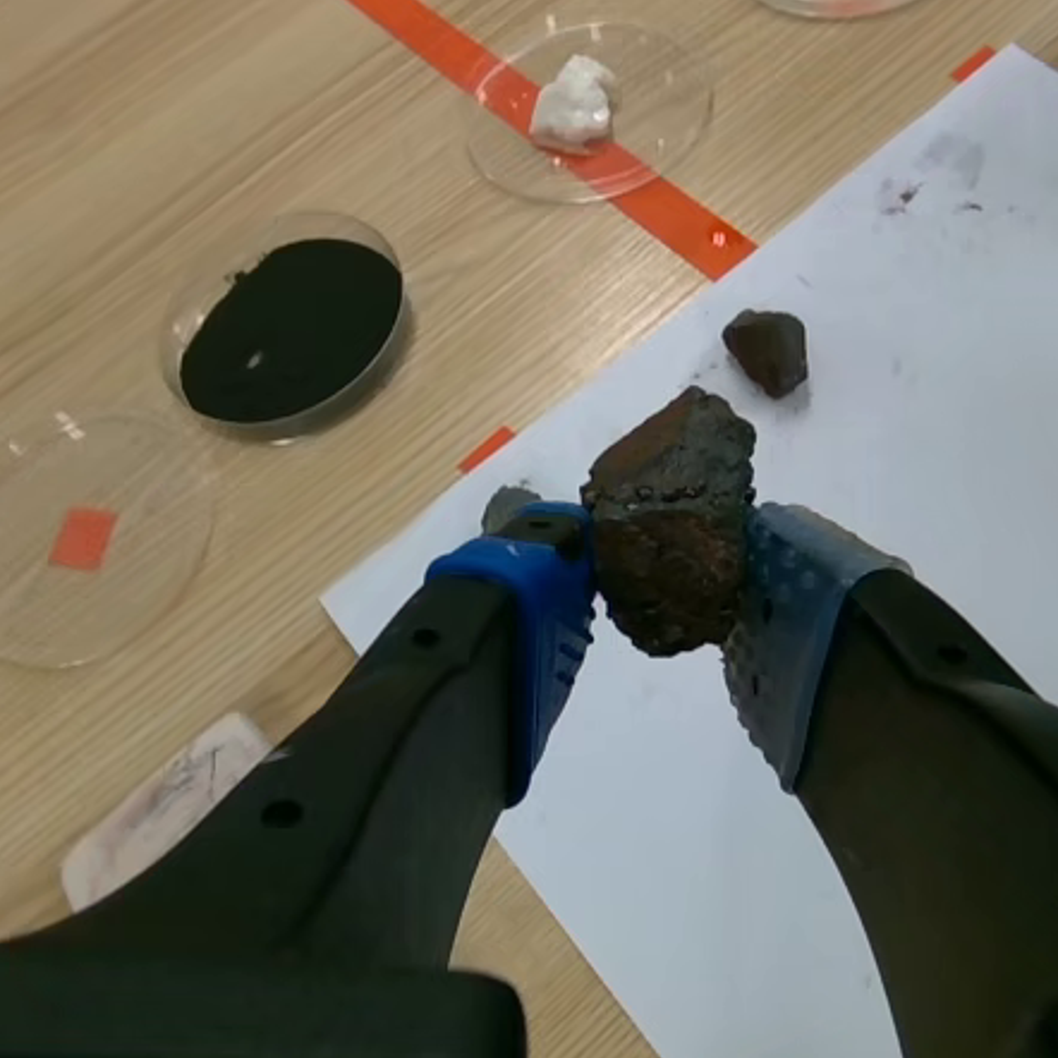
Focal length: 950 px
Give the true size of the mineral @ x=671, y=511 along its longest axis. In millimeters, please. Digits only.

35

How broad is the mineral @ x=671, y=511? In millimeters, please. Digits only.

20

